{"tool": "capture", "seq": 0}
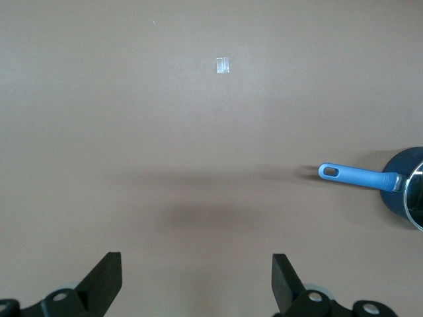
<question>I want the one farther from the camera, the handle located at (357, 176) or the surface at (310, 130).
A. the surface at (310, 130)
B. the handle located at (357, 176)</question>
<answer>A</answer>
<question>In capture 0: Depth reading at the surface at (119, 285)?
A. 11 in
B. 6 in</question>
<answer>B</answer>
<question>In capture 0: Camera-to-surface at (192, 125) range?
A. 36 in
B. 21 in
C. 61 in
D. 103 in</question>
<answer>B</answer>
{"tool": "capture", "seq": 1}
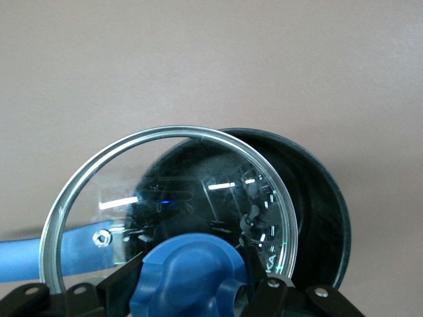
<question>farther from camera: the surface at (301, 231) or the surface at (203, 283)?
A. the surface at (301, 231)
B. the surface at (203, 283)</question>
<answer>A</answer>
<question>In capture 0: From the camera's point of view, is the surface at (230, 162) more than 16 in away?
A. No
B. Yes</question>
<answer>B</answer>
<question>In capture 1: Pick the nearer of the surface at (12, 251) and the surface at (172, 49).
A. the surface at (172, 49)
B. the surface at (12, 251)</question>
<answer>B</answer>
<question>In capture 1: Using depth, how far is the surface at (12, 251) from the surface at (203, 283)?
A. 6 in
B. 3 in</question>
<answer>A</answer>
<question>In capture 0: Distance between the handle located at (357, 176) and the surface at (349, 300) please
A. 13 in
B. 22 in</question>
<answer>A</answer>
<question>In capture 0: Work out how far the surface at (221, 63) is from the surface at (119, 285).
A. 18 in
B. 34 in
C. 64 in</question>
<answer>A</answer>
